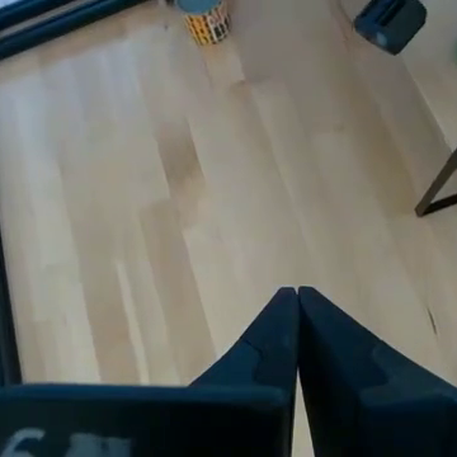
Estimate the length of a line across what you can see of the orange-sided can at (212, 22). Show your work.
Physical span ≈ 5.9 cm
Edges: (187, 22), (230, 22)
Apparent span = 230 - 187 = 43 px
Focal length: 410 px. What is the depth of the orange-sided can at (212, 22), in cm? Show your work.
Distance from the camera = focal length * physical span / apparent span = 410 * 5.9 / 43 = 56.3 cm
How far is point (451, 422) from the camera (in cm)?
3.6
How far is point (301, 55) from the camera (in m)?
0.551
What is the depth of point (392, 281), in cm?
46.0
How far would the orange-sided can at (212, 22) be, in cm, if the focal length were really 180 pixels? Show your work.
Distance from the camera = focal length * physical span / apparent span = 180 * 5.9 / 43 = 24.7 cm
